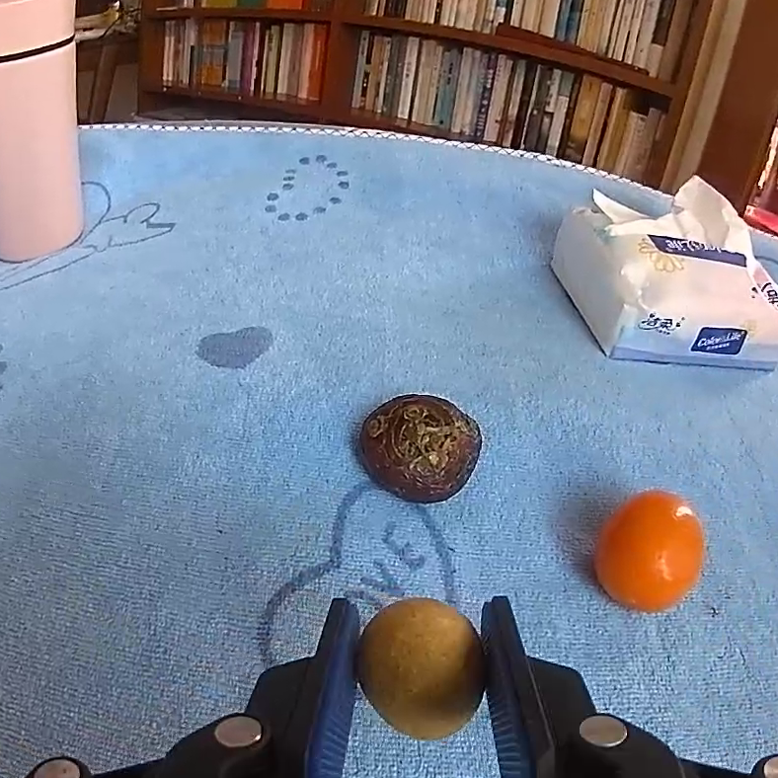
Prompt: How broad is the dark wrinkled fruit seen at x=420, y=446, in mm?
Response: Somewhere near 41mm.

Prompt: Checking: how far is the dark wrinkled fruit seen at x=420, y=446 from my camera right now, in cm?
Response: Looks like 20cm.

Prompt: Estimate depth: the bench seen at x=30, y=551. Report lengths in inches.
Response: 6in or so.

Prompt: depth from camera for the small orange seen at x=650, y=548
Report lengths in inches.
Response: 7in or so.

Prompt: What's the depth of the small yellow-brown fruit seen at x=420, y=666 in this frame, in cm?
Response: Close to 11cm.

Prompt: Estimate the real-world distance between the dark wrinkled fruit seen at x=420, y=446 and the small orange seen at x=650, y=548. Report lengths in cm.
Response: 8cm or so.

